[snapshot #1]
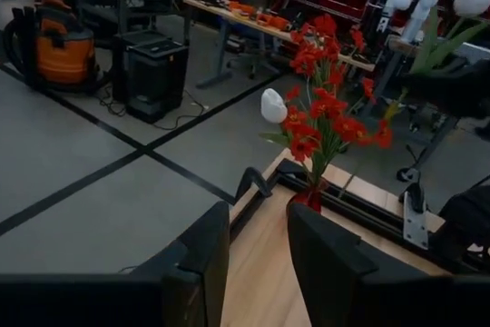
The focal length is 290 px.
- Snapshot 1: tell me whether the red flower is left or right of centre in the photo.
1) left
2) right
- 2
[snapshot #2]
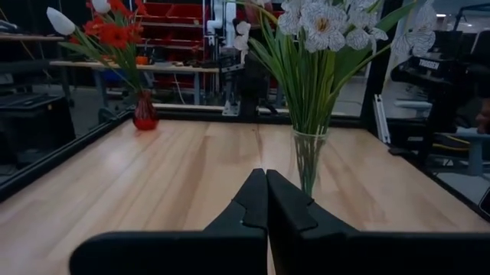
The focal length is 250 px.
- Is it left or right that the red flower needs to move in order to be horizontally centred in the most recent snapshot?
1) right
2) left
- 1
